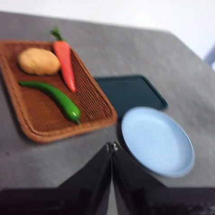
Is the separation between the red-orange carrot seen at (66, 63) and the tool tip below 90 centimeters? Yes.
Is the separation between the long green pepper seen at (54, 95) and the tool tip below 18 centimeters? No.
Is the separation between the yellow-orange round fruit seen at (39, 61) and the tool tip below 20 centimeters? No.
